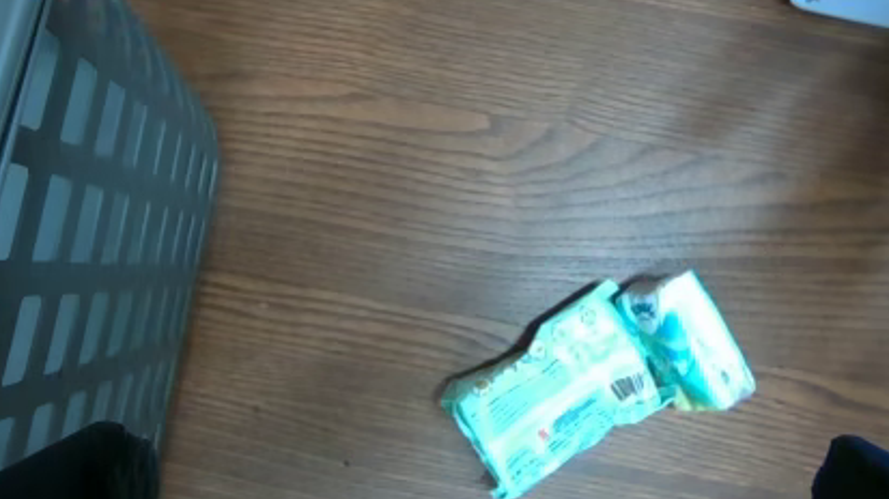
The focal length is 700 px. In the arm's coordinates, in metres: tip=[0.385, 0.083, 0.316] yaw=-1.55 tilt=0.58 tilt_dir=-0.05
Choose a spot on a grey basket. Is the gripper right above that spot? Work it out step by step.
Grey basket: at (5, 138)
Where the gripper would land: (450, 340)
Error right in the image: about -0.103 m
Error up in the image: about 0.057 m
Image right, in the arm's axes = (cos(yaw), sin(yaw)) = (cos(-1.55), sin(-1.55)) = (0.021, -1.000)
Image up, in the arm's axes = (-sin(yaw), cos(yaw)) = (1.000, 0.021)
Move = error right * image right + error up * image up = -0.103 * (0.021, -1.000) + 0.057 * (1.000, 0.021) = (0.055, 0.104) m
New position = tip + move = (0.385, 0.083) + (0.055, 0.104) = (0.440, 0.187) m
Distance to move = sqrt(0.055^2 + 0.104^2) = 0.118 m
Lined up (within 0.02 m)? 0.118 >= 0.02, so no
